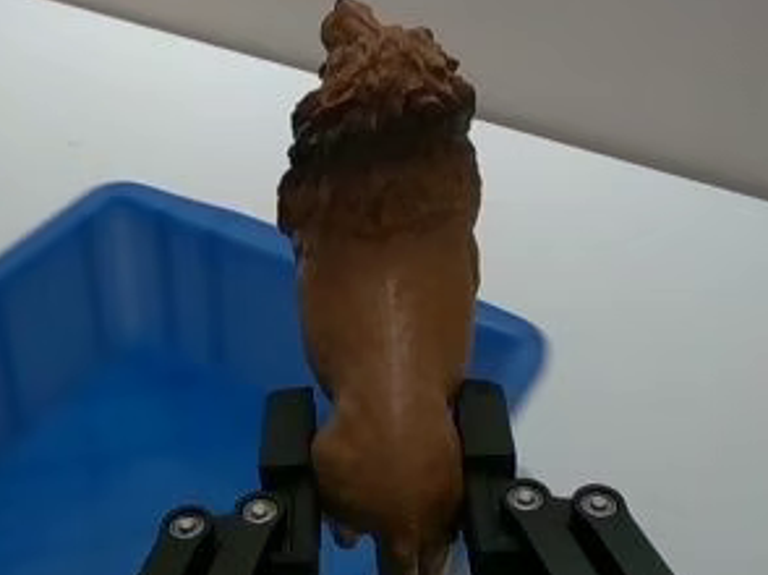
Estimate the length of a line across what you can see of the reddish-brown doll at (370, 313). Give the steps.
Physical size: about 2.8 cm
Endpoints: (301, 313), (474, 313)
Apparent size = 474 - 301 = 173 px
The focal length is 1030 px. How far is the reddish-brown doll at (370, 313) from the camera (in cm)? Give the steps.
Distance from the camera = focal length * physical size / apparent size = 1030 * 2.8 / 173 = 16.7 cm
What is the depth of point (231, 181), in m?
0.523
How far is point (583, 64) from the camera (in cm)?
54.7
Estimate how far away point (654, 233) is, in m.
0.493
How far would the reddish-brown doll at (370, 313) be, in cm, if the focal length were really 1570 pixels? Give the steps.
Distance from the camera = focal length * physical size / apparent size = 1570 * 2.8 / 173 = 25.4 cm
